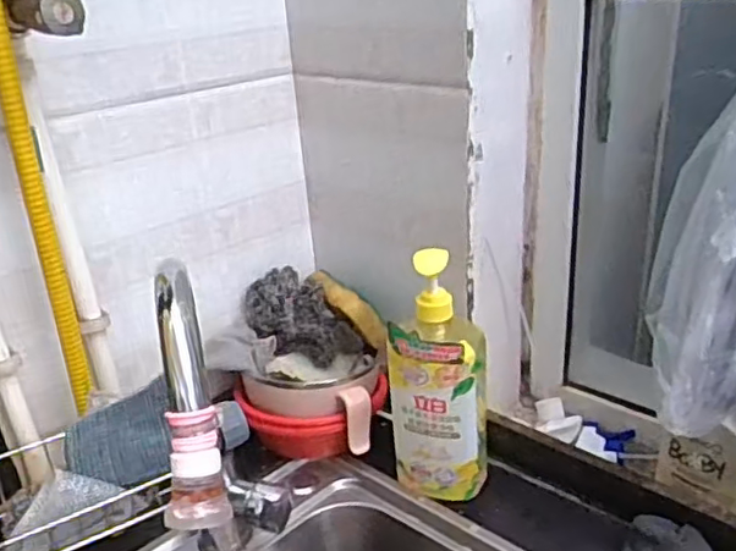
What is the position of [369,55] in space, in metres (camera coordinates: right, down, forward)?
(0.003, -0.226, 0.782)

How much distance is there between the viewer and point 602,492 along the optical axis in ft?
2.366

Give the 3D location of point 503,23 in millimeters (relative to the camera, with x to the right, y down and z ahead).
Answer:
(129, -236, 708)

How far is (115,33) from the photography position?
27.94 inches

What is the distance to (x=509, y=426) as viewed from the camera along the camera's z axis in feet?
2.631

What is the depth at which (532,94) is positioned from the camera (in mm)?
765

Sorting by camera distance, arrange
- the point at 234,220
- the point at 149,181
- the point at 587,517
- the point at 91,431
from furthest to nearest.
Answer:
the point at 234,220 → the point at 149,181 → the point at 587,517 → the point at 91,431

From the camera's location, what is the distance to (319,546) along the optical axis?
76.4 cm

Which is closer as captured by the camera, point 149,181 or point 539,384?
point 149,181

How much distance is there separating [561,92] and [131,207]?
0.449 metres

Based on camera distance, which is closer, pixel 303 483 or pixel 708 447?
pixel 708 447

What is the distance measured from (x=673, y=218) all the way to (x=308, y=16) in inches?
17.35

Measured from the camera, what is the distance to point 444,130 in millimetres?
742

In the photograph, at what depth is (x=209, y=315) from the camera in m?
0.855

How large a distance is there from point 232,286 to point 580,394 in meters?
0.432

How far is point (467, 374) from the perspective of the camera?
68.9 cm

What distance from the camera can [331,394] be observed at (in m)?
0.788

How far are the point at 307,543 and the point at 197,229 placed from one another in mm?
365

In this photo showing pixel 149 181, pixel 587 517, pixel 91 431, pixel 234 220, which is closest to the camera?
pixel 91 431

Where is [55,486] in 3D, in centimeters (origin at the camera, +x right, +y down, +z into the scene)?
(-24.2, 16.6, 56.9)

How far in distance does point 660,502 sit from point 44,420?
0.596 meters

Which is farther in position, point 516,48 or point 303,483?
point 303,483

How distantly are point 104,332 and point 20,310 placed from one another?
80mm
